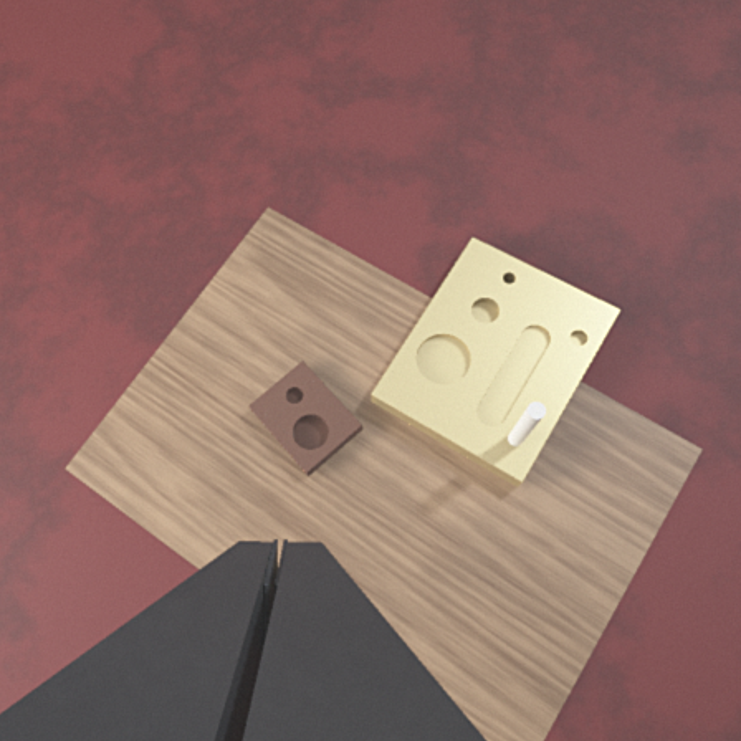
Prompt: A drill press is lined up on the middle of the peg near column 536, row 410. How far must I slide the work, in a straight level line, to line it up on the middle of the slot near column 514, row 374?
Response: 4.4 cm

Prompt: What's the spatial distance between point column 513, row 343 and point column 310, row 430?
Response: 15.3 cm

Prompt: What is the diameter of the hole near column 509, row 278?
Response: 0.9 cm

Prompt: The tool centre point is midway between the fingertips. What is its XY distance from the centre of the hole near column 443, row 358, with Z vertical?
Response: 16.9 cm

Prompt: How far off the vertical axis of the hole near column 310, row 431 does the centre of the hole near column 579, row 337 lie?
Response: 19.4 cm

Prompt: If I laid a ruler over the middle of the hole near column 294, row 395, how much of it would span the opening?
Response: 1.2 cm

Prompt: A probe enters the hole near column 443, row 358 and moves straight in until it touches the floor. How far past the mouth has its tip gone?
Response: 0.5 cm

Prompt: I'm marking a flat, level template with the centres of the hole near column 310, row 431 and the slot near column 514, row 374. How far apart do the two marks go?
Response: 14.3 cm

